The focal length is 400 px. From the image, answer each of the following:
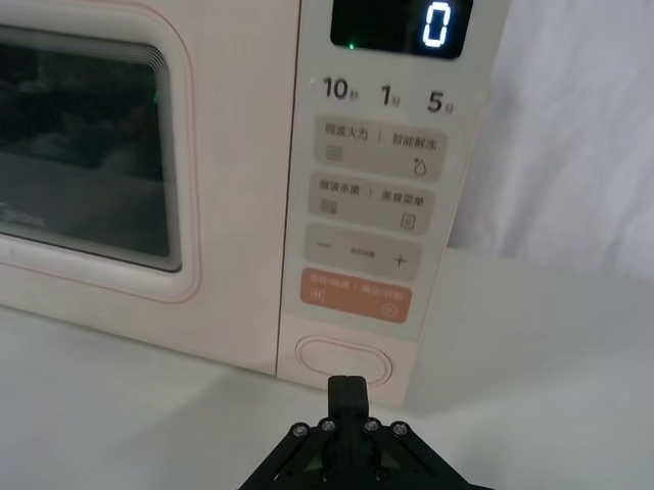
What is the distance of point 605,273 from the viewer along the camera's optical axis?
0.532 m

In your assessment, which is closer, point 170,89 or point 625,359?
point 170,89

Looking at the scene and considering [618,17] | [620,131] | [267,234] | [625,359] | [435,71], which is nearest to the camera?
[435,71]

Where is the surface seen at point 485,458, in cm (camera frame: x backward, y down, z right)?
(-23.7, 12.5, 9.5)

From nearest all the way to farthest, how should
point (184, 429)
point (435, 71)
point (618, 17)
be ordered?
point (435, 71)
point (184, 429)
point (618, 17)

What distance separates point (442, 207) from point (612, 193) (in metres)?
0.432

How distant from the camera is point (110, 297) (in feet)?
0.840

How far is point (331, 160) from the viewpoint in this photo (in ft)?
0.598

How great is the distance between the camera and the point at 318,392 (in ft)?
0.868

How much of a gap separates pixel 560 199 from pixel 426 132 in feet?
1.405

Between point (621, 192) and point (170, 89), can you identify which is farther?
point (621, 192)

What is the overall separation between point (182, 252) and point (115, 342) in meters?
0.106

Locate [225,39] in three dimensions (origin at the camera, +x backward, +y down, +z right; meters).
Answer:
(-0.169, -0.088, -0.043)

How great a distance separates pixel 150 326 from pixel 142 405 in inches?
1.91

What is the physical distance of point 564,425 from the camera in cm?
26.4

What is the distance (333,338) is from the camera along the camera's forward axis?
228mm

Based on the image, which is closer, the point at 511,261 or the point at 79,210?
the point at 79,210

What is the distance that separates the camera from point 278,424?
0.241 metres

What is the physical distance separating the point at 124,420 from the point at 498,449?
0.223 m

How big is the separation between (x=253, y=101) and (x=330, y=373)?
157 millimetres

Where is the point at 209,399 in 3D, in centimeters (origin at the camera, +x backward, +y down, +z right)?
(-25.0, 9.5, -7.3)

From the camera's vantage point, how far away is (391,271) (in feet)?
0.658

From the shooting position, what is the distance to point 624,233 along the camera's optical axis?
0.504m
